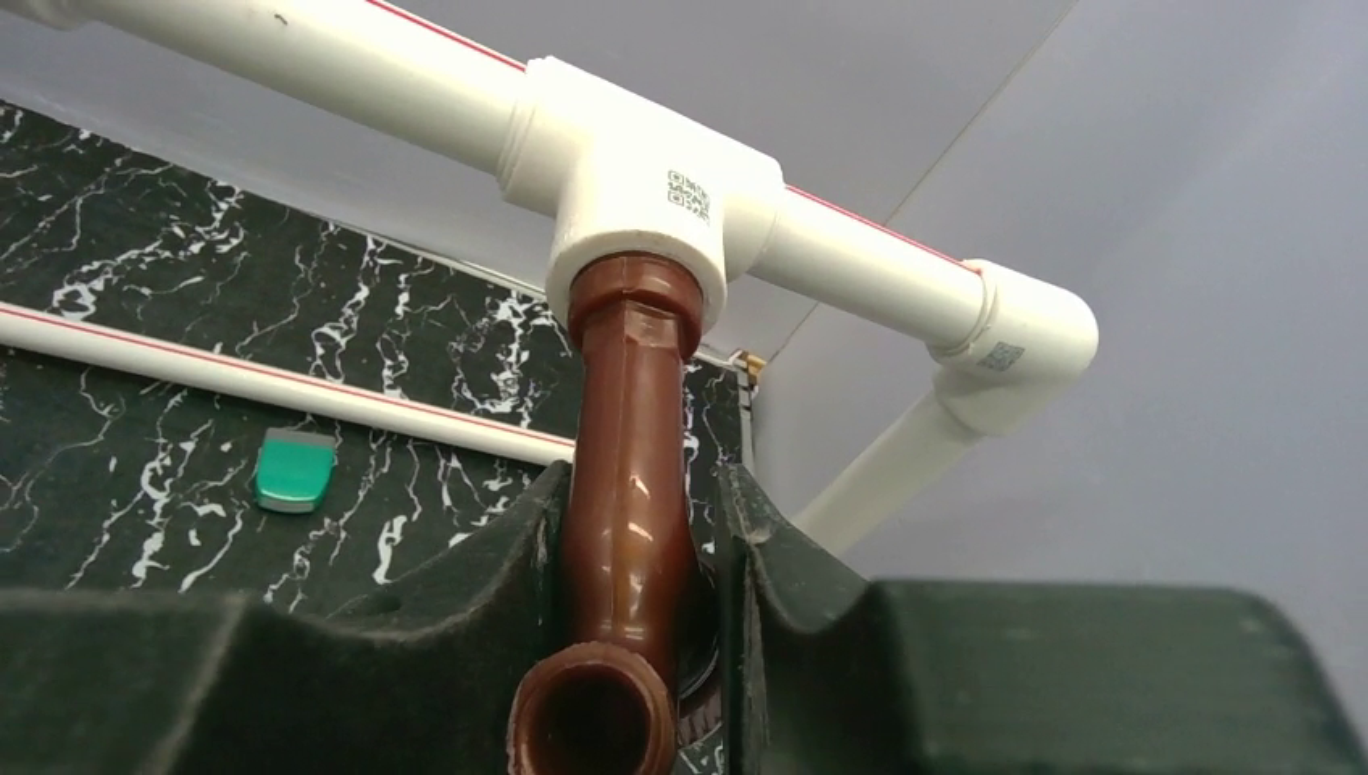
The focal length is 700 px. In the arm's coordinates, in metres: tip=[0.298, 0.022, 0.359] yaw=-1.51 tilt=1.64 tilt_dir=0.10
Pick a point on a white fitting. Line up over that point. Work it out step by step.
White fitting: pixel (639, 205)
Where the gripper would land: (648, 477)
Error right in the image ≈ -0.021 m
Error up in the image ≈ 0.028 m
Image right, in the arm's axes = (cos(yaw), sin(yaw)) = (cos(-1.51), sin(-1.51)) = (0.061, -0.998)
Image up, in the arm's axes = (-sin(yaw), cos(yaw)) = (0.998, 0.061)
Move = error right · image right + error up · image up = -0.021 · (0.061, -0.998) + 0.028 · (0.998, 0.061) = (0.027, 0.023) m
Target = tip + move = (0.298, 0.022) + (0.027, 0.023) = (0.325, 0.045) m
Distance to move = √(0.027² + 0.023²) = 0.035 m
Lined up to begin with (within 0.02 m)? 0.035 ≥ 0.02, so no
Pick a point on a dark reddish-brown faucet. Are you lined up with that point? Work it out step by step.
Dark reddish-brown faucet: pixel (610, 544)
Where the gripper would land: (648, 477)
Error right in the image ≈ -0.018 m
Error up in the image ≈ -0.040 m
Image right, in the arm's axes = (cos(yaw), sin(yaw)) = (cos(-1.51), sin(-1.51)) = (0.061, -0.998)
Image up, in the arm's axes = (-sin(yaw), cos(yaw)) = (0.998, 0.061)
Move = error right · image right + error up · image up = -0.018 · (0.061, -0.998) + (-0.040) · (0.998, 0.061) = (-0.041, 0.016) m
Target = tip + move = (0.298, 0.022) + (-0.041, 0.016) = (0.257, 0.038) m
Distance to move = √((-0.041)² + 0.016²) = 0.044 m
Lined up (within 0.02 m)? 0.044 ≥ 0.02, so no
